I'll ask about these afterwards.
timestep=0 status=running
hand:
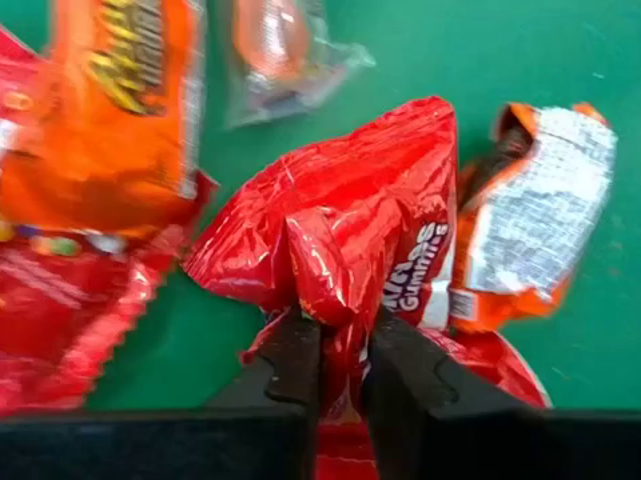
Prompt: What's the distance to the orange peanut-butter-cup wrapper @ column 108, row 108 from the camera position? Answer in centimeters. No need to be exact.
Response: 8 cm

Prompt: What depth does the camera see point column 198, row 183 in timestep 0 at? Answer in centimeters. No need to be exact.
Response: 10 cm

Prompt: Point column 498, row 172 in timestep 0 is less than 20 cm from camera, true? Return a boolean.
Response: true

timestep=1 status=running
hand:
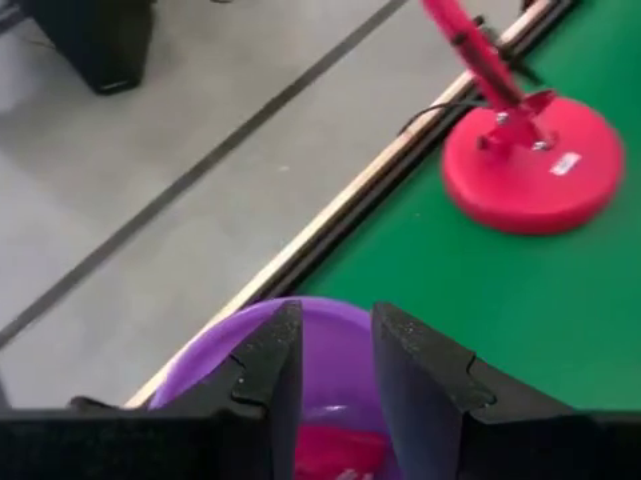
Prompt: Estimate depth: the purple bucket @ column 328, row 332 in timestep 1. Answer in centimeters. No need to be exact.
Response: 26 cm

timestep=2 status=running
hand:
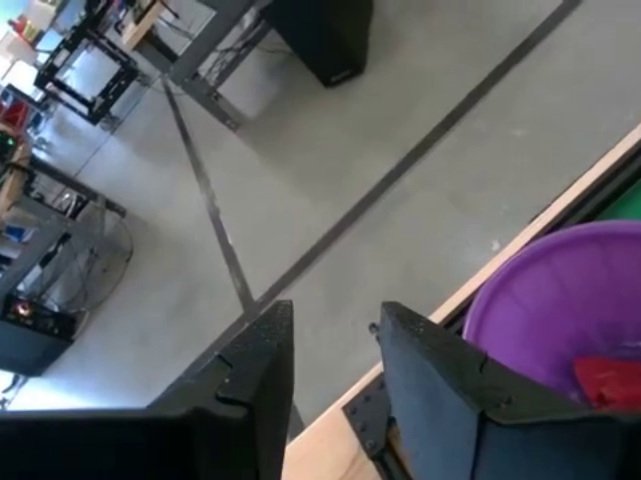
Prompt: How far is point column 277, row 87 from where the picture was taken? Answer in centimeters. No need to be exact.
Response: 278 cm

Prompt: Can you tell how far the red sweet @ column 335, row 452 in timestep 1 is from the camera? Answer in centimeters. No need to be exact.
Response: 31 cm

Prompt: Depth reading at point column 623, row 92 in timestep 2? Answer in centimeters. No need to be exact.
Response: 136 cm

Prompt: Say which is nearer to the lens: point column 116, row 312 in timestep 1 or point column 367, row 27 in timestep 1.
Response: point column 116, row 312 in timestep 1

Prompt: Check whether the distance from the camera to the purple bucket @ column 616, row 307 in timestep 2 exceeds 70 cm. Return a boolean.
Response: false

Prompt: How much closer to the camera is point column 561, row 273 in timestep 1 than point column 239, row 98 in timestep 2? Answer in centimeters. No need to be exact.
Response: 269 cm

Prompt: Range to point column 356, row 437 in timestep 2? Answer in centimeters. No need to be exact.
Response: 45 cm

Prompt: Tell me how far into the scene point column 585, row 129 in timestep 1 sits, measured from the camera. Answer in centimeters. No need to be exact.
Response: 39 cm

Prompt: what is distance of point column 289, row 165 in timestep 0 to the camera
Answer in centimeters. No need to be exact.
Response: 10 cm

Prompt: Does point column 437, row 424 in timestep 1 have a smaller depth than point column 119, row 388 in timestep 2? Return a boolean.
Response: true

